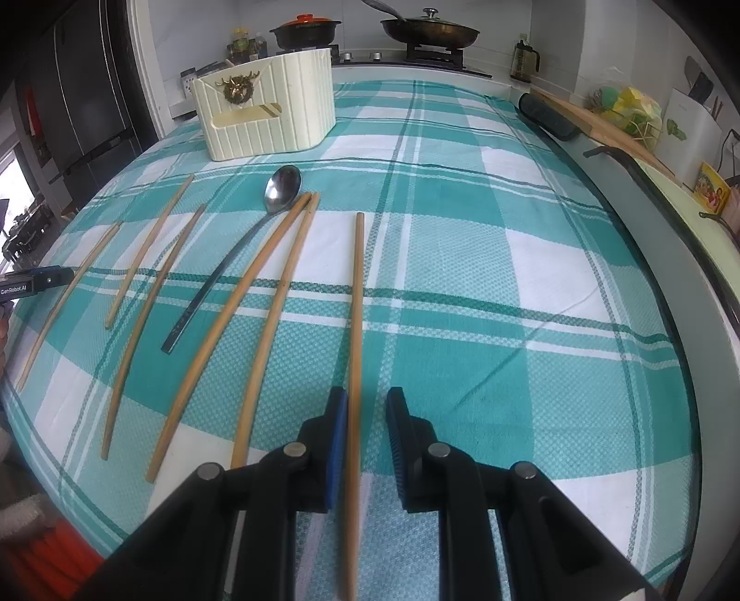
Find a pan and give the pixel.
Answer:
(429, 30)

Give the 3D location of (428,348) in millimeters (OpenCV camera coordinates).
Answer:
(32, 14, 139)

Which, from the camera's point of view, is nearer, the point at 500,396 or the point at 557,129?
the point at 500,396

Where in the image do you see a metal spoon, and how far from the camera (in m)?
[280,191], 0.206 m

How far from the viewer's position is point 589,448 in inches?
3.89

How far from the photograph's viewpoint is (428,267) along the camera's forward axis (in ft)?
0.553

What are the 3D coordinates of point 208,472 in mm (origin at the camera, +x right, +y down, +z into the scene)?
(-42, 41, 59)

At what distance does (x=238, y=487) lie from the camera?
0.060 metres

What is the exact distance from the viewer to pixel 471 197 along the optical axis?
0.705 feet

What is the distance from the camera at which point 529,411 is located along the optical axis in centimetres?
11.6

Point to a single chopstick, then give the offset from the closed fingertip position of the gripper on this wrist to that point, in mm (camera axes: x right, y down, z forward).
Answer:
[356, 333], offset (-6, -29, 16)

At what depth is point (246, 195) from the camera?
0.754 ft

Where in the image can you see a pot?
[305, 30]

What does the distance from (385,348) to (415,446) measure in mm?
68

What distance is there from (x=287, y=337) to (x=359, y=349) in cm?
3.8

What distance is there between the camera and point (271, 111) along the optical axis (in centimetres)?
23.6

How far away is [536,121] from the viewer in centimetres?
35.2

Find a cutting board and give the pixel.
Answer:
(601,124)

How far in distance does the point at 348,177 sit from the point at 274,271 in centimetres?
12.4

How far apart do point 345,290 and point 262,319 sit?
50 mm

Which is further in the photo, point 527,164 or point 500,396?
point 527,164

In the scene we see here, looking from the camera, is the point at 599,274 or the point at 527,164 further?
the point at 527,164
